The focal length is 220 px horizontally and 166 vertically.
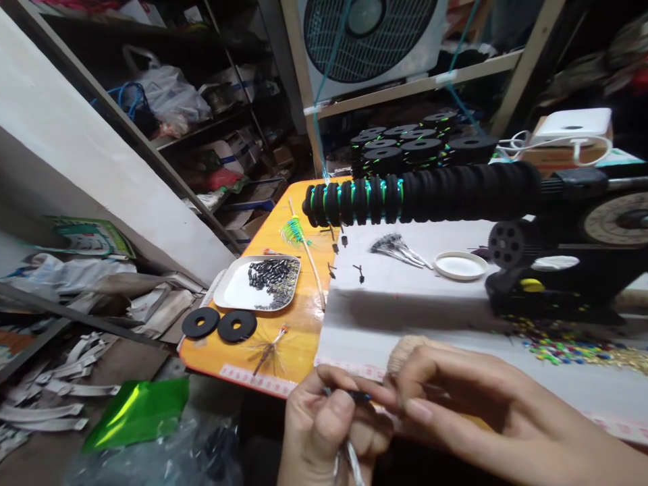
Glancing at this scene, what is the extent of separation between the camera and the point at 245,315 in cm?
29.7

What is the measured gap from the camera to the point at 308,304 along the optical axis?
1.028 ft

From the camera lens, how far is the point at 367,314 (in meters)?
0.28

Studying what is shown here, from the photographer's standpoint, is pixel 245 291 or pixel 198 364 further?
pixel 245 291

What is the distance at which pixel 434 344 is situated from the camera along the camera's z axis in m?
0.18

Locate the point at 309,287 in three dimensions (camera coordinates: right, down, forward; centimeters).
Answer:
(-2.5, 9.1, 33.7)

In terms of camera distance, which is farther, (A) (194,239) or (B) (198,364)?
(A) (194,239)

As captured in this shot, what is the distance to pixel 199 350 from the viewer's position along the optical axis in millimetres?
270

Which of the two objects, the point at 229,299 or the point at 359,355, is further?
the point at 229,299

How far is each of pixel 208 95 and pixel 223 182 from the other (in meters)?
0.57

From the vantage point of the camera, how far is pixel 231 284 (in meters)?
0.36

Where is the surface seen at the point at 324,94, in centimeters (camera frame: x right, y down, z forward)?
(-0.1, -48.3, 53.2)

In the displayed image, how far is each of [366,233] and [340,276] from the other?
133mm

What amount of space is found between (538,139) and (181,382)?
1292 millimetres

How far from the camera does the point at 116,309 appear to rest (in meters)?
0.69

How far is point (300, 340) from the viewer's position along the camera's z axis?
0.28 metres

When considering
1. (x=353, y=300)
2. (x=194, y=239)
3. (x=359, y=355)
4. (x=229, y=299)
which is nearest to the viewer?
(x=359, y=355)

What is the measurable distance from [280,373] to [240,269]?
22.2cm

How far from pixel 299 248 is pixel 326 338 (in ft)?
0.70

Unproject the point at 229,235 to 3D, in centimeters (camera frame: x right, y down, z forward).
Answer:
(-49.2, -5.3, 104.0)

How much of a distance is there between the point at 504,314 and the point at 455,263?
0.279ft

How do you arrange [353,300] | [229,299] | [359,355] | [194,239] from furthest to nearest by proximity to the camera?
[194,239] > [229,299] > [353,300] > [359,355]

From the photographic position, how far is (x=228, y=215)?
135.0 cm
